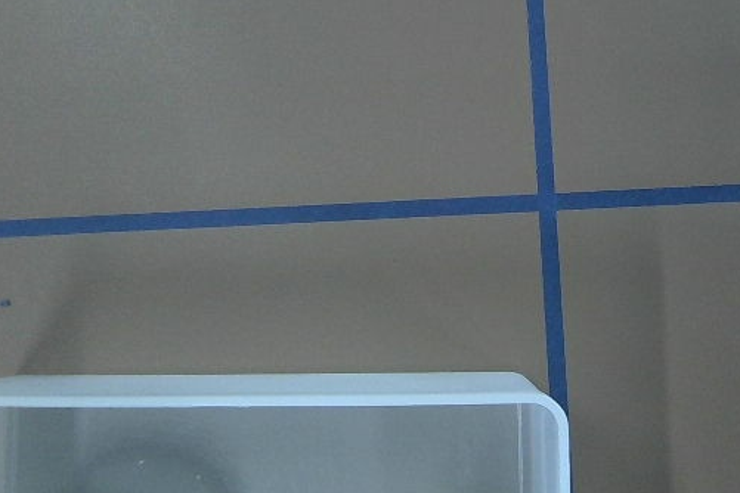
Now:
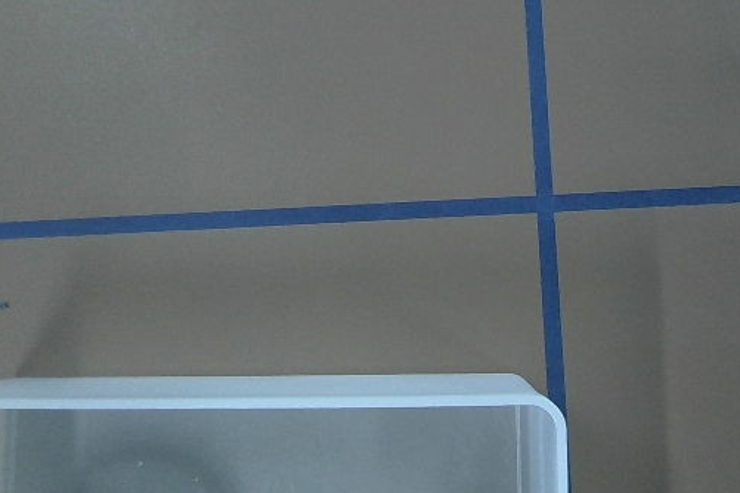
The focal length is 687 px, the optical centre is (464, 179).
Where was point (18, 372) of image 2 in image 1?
[19, 371]
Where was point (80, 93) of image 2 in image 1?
[81, 91]
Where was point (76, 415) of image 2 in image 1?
[77, 413]
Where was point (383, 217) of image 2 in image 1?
[384, 216]
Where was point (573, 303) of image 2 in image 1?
[575, 301]
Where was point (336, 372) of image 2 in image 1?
[337, 371]
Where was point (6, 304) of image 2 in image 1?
[8, 302]
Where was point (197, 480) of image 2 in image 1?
[198, 478]
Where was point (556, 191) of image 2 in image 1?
[557, 189]
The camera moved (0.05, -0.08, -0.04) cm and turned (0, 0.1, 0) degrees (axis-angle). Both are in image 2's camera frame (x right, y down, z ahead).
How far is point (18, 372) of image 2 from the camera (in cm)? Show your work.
Match in image 1: (19, 371)
Lens distortion: small
Corrected for the turn = (19, 371) rotated by (0, -0.1, 0) degrees = (17, 371)
Disparity in x = 17 - 18 = -1 px, too small to triangulate
Estimated depth ≈ 39.8 cm
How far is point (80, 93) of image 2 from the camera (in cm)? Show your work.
Match in image 1: (81, 91)
Lens distortion: small
Corrected for the turn = (81, 91) rotated by (0, -0.1, 0) degrees = (79, 91)
Disparity in y = 91 - 93 = -2 px, too small to triangulate
Estimated depth ≈ 41.2 cm
